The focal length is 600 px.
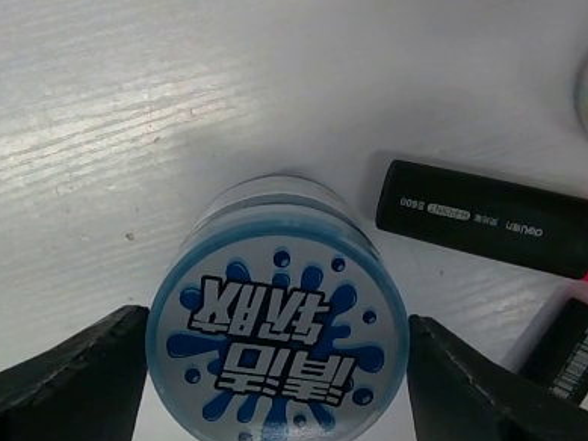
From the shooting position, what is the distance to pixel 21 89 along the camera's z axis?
0.195 metres

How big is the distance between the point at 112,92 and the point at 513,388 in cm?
15.6

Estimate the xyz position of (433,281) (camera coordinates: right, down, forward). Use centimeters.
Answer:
(5.0, 2.2, 21.3)

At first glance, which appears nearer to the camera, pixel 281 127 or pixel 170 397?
pixel 170 397

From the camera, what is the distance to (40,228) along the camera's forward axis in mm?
205

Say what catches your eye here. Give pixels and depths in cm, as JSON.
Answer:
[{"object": "blue roll", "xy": [277, 360], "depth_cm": 13.8}, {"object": "pink-capped highlighter", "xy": [534, 227], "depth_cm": 19.5}]

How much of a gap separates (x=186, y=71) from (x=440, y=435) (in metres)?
0.139

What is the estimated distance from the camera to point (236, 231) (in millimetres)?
133

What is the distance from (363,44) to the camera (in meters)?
0.196

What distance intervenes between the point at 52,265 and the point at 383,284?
0.128 meters

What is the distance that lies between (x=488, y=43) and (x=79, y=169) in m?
0.142

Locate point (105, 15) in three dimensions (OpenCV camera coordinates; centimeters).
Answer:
(-6.0, -6.4, 19.2)

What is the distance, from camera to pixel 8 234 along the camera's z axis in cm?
20.5

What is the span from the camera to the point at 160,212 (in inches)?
8.05

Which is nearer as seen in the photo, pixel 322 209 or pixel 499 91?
pixel 322 209

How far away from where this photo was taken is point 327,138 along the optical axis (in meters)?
0.201

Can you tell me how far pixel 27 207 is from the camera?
20.3 cm
